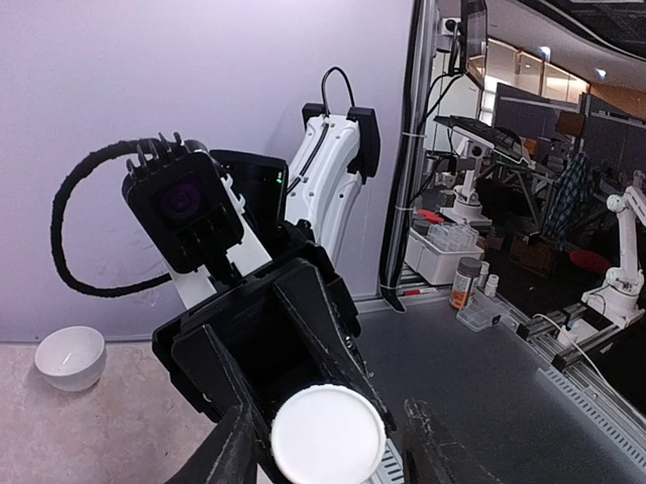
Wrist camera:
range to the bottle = 7.6 centimetres
